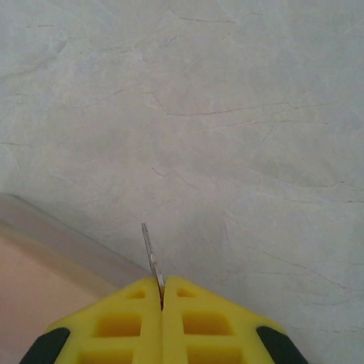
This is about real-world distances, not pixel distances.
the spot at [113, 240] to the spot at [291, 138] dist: 4.9 inches
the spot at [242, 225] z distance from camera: 7.0 inches
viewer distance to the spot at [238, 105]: 7.5 inches
